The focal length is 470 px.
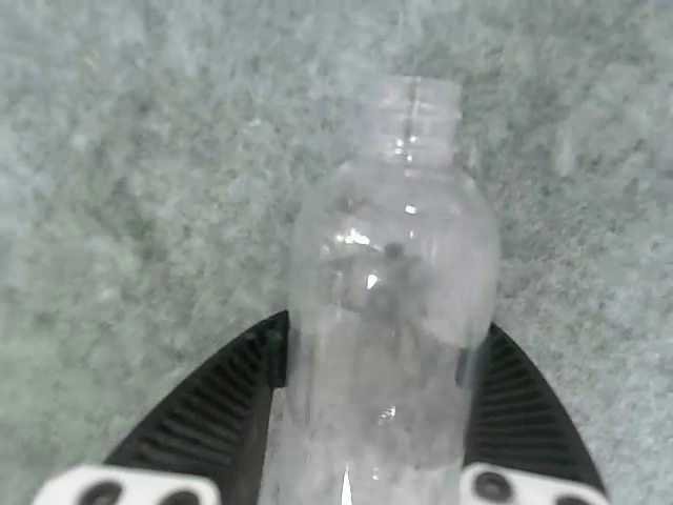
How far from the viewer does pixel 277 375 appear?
113 millimetres

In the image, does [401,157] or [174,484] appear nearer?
[174,484]

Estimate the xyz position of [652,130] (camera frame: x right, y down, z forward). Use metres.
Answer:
(0.082, -0.033, 0.128)

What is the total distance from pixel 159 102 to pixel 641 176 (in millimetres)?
128

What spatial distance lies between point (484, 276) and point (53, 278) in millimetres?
112

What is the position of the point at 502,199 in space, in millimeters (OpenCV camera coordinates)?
(42, -15, 129)

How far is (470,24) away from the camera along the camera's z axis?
0.116 metres

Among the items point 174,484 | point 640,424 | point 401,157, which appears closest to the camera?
point 174,484

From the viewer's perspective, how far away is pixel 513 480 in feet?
0.251

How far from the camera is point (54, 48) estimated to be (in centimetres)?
10.9

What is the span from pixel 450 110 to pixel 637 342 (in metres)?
0.094

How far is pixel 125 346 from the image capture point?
13.1cm

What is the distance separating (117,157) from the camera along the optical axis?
0.117 meters

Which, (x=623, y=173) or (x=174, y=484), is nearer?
(x=174, y=484)

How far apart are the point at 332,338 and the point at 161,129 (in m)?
0.066

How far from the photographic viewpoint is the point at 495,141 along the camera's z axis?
125 mm

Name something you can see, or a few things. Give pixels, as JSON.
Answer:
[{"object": "clear bottle", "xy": [405, 243]}]

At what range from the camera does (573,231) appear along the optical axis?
0.440 ft
